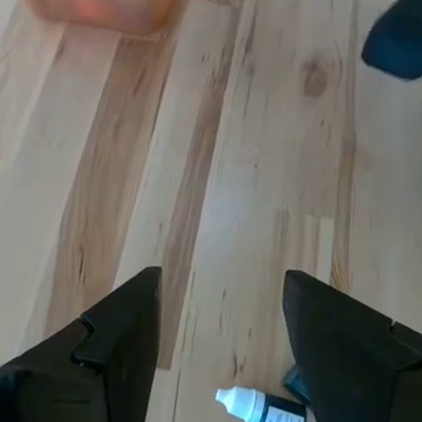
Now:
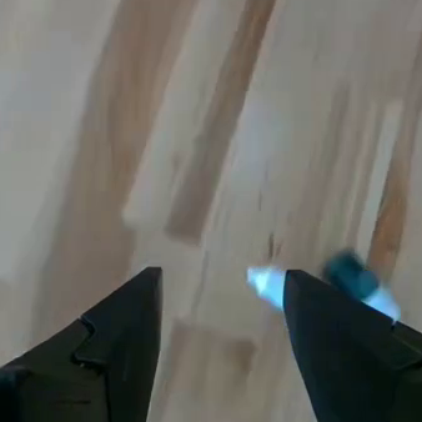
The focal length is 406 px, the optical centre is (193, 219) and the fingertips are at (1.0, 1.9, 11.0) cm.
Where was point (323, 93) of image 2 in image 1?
[266, 214]
